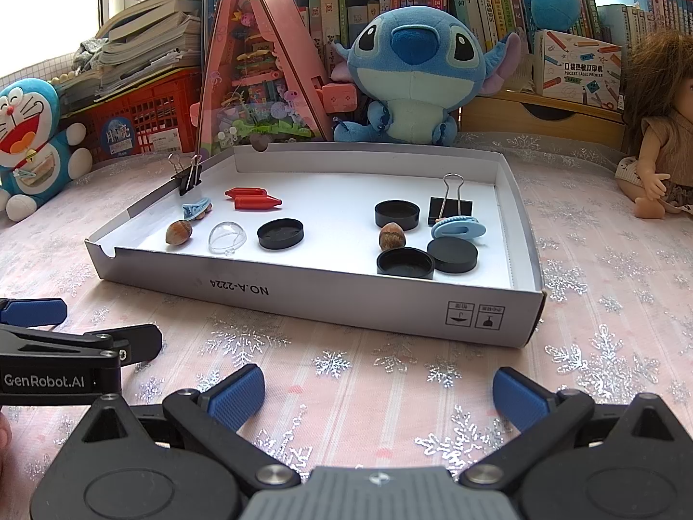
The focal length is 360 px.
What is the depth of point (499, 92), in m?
0.40
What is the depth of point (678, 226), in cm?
28.4
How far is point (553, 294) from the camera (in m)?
0.20
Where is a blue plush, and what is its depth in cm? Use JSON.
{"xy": [410, 74], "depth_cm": 31.0}
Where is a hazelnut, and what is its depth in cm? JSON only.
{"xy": [179, 231], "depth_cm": 24.5}
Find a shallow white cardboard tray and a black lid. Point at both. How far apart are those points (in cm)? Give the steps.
Shallow white cardboard tray: at (336, 306), depth ≈ 17.5 cm
Black lid: at (281, 233), depth ≈ 25.1 cm
Gap in the image plane ≈ 7.0 cm
Depth gap = 25.1 - 17.5 = 7.6 cm
Straight-line distance = √(gap in the image plane² + depth gap²) = √(7.0² + 7.6²) = 10.3 cm
